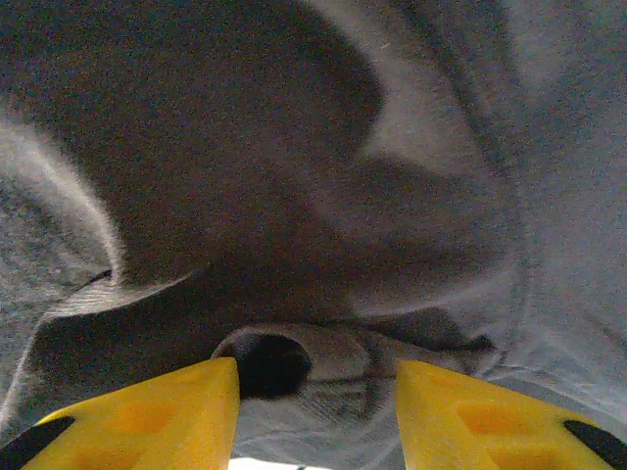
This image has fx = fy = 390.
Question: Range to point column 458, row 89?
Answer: 3.7 in.

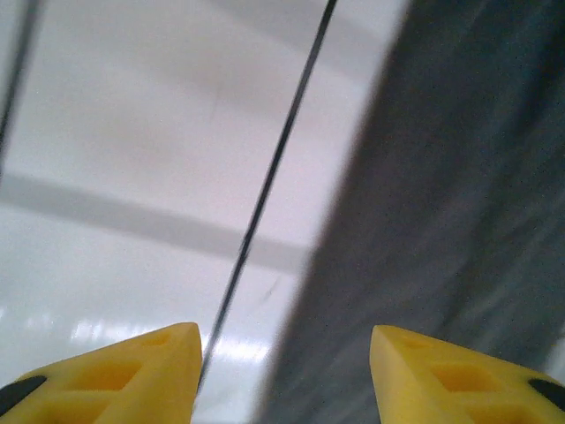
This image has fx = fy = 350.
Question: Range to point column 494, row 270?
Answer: 8.6 in.

